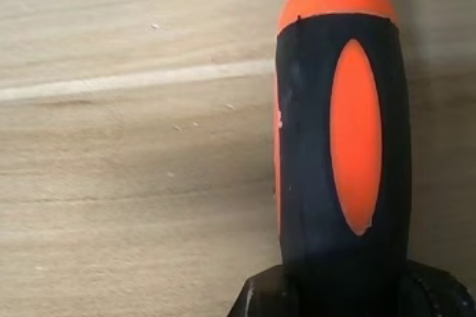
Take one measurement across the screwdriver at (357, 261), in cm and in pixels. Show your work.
True span: about 2.0 cm
Endpoints: (283, 261), (403, 261)
Span in the image = 403 - 283 = 120 px
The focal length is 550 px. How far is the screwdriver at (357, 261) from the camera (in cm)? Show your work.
Distance from the camera = focal length * true span / span in the image = 550 * 2.0 / 120 = 9.2 cm
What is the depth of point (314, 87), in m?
0.089
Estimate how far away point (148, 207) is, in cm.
11.7
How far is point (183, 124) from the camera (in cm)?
11.9
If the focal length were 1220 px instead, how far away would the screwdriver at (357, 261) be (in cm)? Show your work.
Distance from the camera = focal length * true span / span in the image = 1220 * 2.0 / 120 = 20.3 cm
